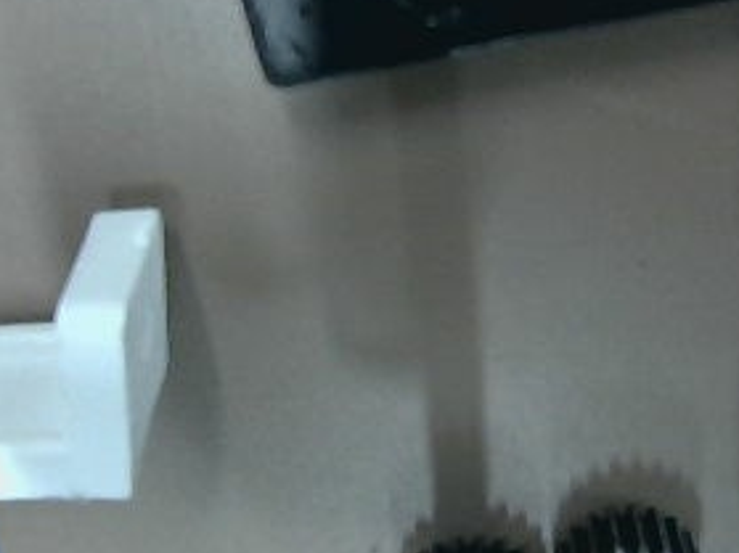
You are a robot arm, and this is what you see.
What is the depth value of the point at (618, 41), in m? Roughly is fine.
approx. 0.14 m
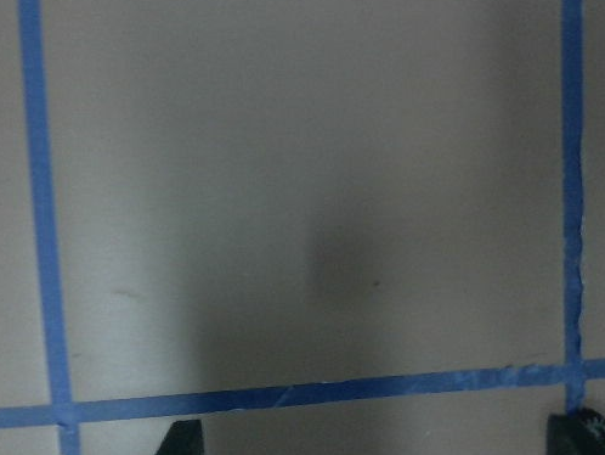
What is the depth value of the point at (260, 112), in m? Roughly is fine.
approx. 0.26 m
